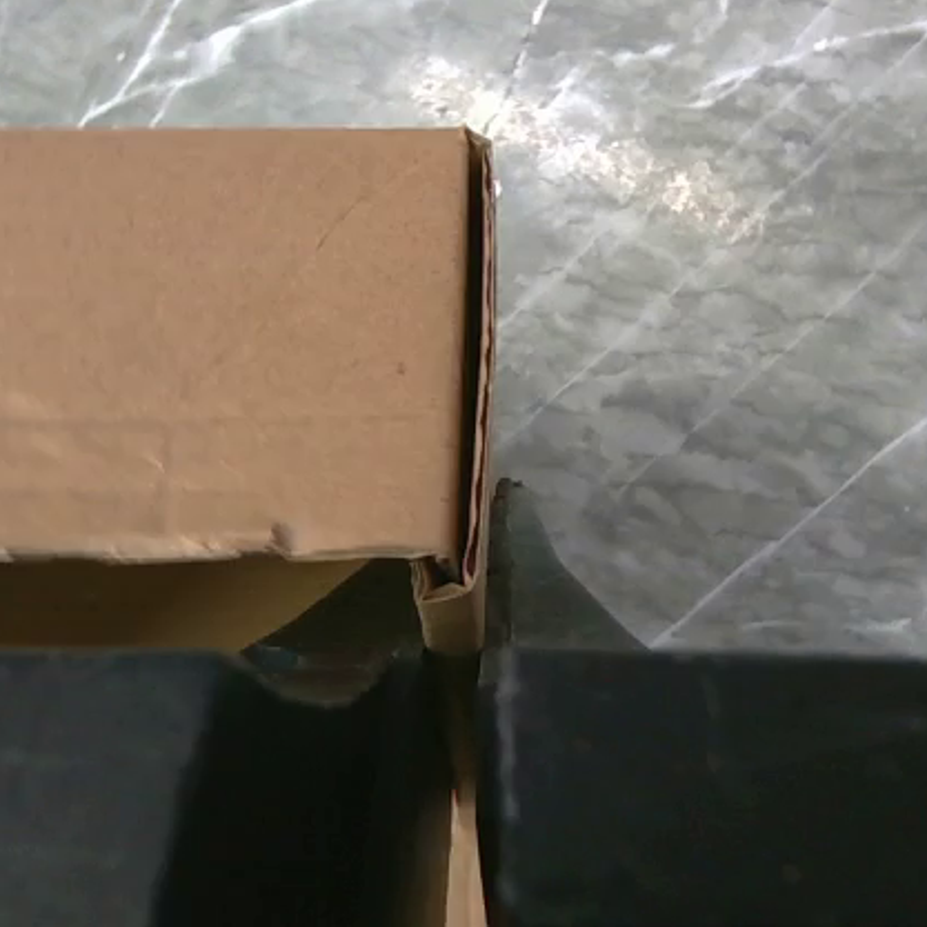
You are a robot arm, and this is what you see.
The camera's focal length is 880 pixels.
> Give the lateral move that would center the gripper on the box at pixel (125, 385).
Left: 3.3 centimetres.
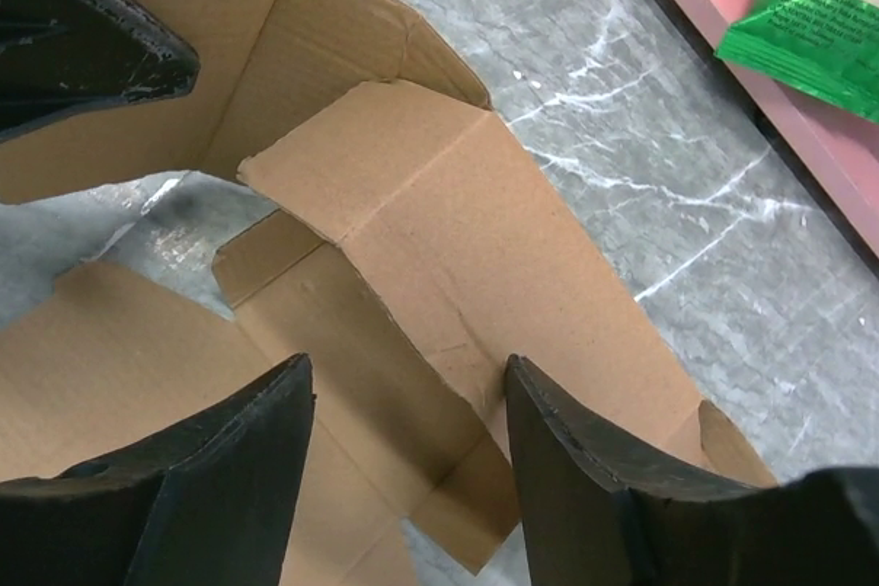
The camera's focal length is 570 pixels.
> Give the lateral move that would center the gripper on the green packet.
Right: 18.6 centimetres.
